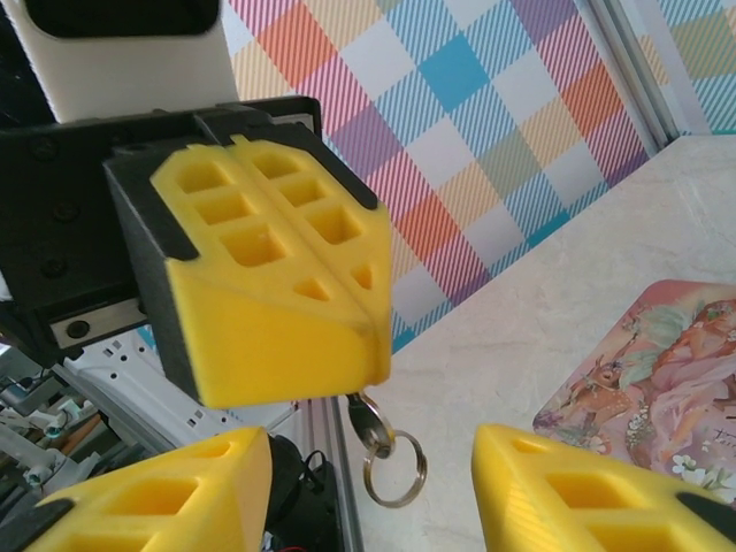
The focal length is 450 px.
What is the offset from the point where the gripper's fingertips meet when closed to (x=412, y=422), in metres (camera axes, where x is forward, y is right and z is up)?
(0.493, 0.063, -0.153)

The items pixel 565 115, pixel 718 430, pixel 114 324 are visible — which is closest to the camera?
pixel 114 324

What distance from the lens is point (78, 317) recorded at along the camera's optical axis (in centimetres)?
12.8

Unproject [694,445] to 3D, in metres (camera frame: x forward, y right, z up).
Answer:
(0.265, 0.196, -0.099)

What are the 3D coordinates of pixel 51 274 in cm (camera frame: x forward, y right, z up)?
(11.4, -7.9, 0.1)

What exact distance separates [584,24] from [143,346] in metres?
0.795

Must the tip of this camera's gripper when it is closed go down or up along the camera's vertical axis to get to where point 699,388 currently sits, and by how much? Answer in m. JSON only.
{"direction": "down", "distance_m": 0.036}

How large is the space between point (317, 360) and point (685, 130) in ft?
2.925

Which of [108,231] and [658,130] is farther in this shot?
[658,130]

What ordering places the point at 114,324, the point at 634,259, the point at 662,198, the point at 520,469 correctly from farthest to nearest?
the point at 662,198 → the point at 634,259 → the point at 114,324 → the point at 520,469

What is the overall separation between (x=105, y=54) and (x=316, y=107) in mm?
66

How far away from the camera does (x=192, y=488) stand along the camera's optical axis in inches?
2.75

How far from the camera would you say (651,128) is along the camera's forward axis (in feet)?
2.518

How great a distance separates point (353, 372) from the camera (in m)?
0.082

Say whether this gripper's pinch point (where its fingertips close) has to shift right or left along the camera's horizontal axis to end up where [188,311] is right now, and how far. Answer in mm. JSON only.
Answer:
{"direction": "left", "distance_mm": 33}

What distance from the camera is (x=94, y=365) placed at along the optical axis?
420 mm

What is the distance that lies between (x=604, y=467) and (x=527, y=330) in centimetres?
54.3

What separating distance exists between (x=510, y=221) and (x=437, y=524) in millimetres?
527

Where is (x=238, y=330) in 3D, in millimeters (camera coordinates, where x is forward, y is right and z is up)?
(81, -22, -9)

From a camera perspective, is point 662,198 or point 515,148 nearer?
point 662,198

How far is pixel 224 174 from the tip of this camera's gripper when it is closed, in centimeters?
6.6

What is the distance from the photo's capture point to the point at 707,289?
13.55 inches

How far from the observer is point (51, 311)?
0.123m

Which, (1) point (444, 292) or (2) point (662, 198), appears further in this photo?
(1) point (444, 292)

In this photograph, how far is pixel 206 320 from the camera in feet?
0.264

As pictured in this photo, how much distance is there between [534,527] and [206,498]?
0.152 ft

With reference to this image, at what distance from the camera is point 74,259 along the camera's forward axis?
0.378 feet
